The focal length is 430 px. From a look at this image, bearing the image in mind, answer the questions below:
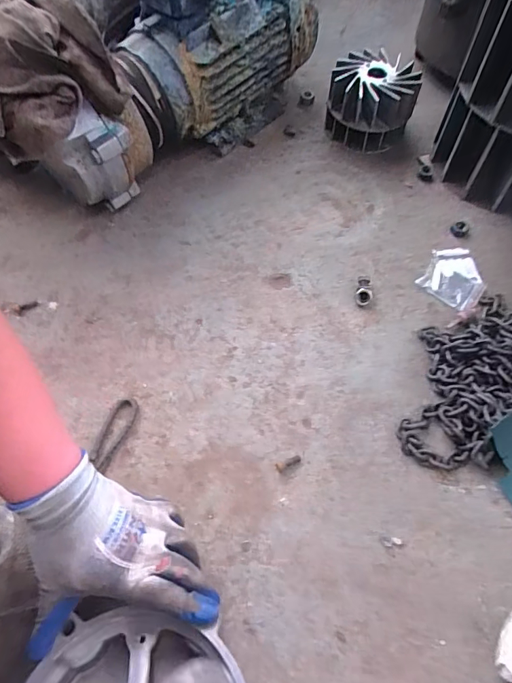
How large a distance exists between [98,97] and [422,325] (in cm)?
50.3

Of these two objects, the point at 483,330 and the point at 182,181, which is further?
the point at 182,181

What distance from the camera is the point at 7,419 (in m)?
0.328

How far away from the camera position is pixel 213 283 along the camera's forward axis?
0.630m

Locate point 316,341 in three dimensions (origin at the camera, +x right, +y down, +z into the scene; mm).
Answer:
(81, 0, 583)

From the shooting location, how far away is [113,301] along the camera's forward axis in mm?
617

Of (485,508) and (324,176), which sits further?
(324,176)

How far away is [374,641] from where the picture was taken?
42.6cm

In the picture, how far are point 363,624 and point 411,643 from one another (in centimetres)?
4.7

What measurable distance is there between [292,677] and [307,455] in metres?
0.212

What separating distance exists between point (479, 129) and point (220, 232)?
0.406 m

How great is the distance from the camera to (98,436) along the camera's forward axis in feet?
1.733

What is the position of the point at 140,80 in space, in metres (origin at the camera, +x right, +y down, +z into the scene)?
(-0.162, -0.365, 0.603)

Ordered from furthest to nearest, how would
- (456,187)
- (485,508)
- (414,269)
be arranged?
(456,187), (414,269), (485,508)

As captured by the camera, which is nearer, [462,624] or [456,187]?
[462,624]

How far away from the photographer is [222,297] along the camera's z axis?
618 millimetres

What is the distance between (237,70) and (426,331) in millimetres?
477

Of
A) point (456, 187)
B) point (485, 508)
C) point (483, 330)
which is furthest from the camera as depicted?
point (456, 187)

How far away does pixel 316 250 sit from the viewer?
65.6cm

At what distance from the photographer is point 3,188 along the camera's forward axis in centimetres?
71.9

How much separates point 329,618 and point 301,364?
0.283m

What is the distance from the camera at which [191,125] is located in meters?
0.665

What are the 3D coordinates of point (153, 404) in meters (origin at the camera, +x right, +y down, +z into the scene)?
(-0.130, 0.079, 0.546)
